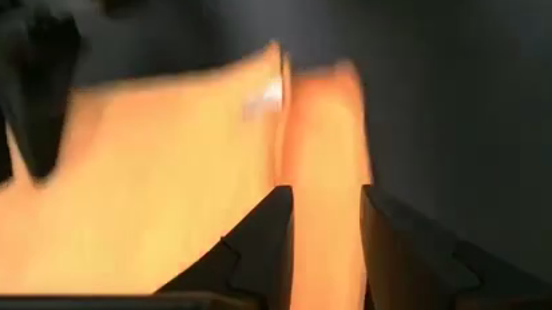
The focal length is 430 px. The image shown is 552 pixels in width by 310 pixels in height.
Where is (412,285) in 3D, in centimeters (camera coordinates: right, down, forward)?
(2.3, 2.2, 7.2)

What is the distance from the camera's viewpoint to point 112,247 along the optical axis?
0.21 m

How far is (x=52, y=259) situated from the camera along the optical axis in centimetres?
21.3

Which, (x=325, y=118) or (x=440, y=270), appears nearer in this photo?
(x=440, y=270)

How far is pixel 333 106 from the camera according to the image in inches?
8.34

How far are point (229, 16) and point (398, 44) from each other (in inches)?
4.44

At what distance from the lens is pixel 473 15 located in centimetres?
21.6

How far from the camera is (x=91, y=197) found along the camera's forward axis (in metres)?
0.23

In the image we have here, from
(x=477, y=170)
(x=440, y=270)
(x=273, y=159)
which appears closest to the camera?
(x=440, y=270)

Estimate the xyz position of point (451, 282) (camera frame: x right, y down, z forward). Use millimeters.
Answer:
(25, 18, 61)

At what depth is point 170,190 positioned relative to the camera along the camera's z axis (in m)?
0.21

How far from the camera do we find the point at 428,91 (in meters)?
0.20

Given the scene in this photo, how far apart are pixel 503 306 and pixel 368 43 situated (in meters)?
0.20

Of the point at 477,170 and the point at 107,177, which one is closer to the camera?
the point at 477,170

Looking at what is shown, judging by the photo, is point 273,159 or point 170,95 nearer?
point 273,159

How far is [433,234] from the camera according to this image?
77 mm

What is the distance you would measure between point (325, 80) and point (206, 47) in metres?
0.09

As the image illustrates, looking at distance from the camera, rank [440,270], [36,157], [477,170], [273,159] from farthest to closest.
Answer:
[36,157], [273,159], [477,170], [440,270]

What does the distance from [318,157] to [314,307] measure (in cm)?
6.6

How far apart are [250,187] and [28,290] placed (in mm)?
114

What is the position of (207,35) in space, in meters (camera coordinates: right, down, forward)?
(-0.043, -0.076, 0.271)

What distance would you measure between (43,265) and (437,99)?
204 millimetres

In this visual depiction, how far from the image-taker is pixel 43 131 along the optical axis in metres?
0.24
